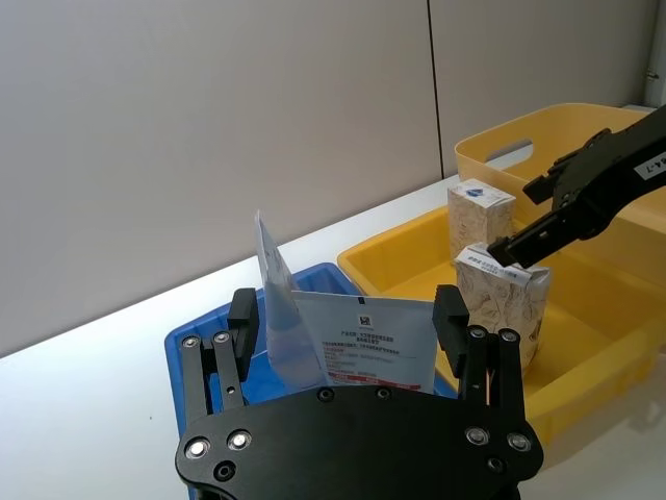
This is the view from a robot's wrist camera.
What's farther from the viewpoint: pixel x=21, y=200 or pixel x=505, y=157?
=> Pixel x=505, y=157.
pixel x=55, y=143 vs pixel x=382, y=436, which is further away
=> Pixel x=55, y=143.
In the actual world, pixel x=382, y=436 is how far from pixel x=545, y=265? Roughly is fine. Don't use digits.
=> Thirty-five centimetres.
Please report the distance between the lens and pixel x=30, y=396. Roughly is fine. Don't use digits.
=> Forty-two centimetres.
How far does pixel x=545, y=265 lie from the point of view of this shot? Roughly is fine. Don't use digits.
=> Forty centimetres.
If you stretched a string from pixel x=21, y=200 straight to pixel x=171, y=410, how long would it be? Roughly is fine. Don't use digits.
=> Twenty-eight centimetres.
